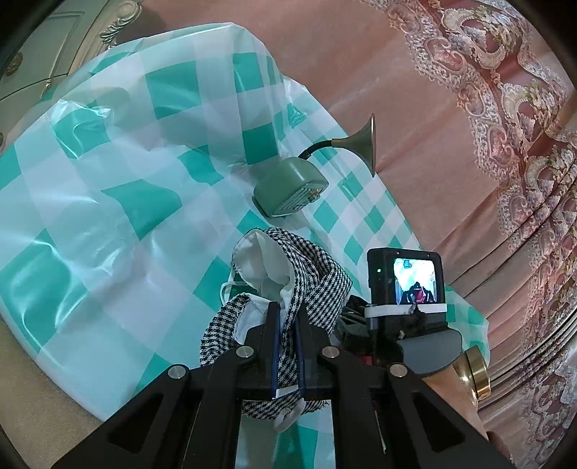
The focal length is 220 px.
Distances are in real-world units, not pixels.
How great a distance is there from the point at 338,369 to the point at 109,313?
0.419 ft

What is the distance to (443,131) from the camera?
408 mm

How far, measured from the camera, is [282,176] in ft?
0.903

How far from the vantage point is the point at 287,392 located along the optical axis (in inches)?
3.39

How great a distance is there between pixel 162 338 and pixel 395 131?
1.997 feet

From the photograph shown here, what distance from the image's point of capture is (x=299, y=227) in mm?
378

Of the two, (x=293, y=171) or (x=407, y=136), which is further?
(x=407, y=136)

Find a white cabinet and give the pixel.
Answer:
[36,65]

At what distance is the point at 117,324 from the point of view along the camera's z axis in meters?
0.100

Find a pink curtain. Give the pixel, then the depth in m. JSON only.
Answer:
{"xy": [396, 72], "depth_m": 0.352}

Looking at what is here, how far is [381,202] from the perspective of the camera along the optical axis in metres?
0.548

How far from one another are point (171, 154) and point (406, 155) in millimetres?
547

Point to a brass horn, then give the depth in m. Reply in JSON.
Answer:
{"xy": [364, 144], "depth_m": 0.254}

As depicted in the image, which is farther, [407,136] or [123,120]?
[407,136]

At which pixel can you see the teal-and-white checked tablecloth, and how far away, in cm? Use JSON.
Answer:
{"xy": [108, 201], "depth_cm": 11.6}

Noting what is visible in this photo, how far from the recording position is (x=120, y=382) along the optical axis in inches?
3.20

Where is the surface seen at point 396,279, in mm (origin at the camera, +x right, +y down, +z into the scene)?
(95, 26, 171)

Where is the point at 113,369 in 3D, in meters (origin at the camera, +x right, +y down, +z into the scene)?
(-0.096, 0.067, 0.083)

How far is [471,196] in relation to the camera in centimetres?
47.5

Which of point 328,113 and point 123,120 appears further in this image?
point 328,113

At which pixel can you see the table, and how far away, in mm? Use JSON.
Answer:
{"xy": [162, 270], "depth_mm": 145}

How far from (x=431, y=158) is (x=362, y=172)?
0.207 metres
